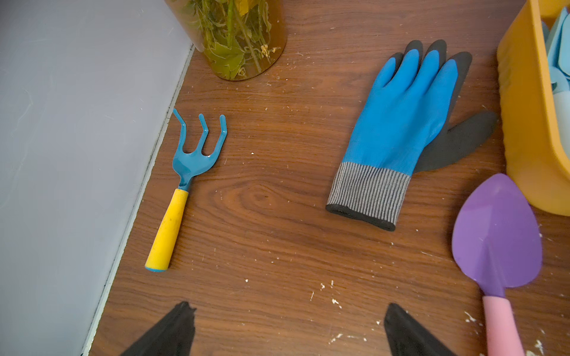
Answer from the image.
Which has fewer pixel columns between it and the image's left edge: the blue fabric glove at column 402, row 119 or the shovel at column 495, row 244? The blue fabric glove.
Would sliding the pink handle at column 503, row 340 rightward in the image start closing the horizontal gap to the blue fabric glove at column 402, row 119? No.
Should a person facing the camera turn right to look at the shovel at column 495, row 244? No.
